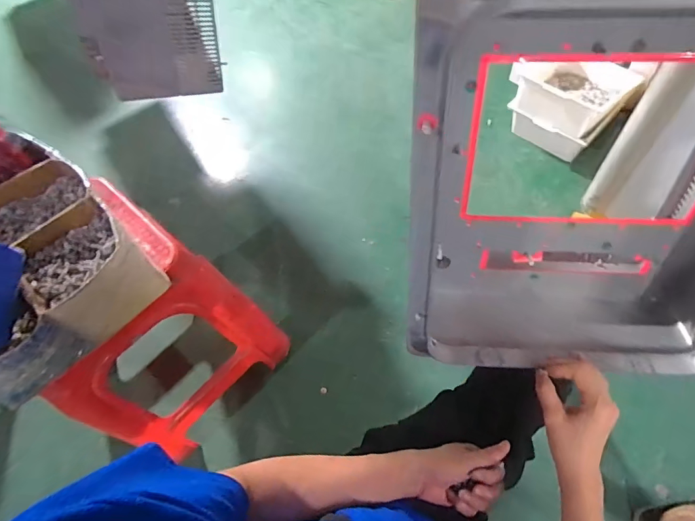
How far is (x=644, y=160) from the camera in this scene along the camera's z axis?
0.964 m

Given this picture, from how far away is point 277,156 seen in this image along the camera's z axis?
59.11 inches

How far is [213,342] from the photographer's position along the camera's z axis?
3.968 ft

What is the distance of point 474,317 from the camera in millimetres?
603

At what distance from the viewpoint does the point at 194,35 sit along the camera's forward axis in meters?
0.853

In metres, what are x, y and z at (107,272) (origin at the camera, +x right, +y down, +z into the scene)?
(-0.314, 0.016, 0.572)

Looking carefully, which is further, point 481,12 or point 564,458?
point 564,458

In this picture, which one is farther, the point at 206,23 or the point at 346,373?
the point at 346,373

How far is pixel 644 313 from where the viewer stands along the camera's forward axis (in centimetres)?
56.3

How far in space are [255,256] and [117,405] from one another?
0.515 metres

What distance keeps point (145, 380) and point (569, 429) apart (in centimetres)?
108.3

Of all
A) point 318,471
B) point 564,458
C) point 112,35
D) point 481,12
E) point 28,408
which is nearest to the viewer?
point 481,12

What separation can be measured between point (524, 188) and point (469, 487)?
1.044 meters

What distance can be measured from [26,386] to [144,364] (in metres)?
0.567

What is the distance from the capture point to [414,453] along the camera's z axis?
0.486 metres

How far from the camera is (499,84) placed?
137.5 centimetres

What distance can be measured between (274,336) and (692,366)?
846mm

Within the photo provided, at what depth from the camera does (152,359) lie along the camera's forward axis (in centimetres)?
115.2

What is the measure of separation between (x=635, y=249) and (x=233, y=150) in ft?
5.018

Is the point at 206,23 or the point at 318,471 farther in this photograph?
the point at 206,23

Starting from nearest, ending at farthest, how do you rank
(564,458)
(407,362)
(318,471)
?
(564,458), (318,471), (407,362)

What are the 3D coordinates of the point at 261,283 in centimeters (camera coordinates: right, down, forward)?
(-24.4, 6.8, 121.8)

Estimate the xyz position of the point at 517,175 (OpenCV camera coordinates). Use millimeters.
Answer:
(561, -277, 1302)
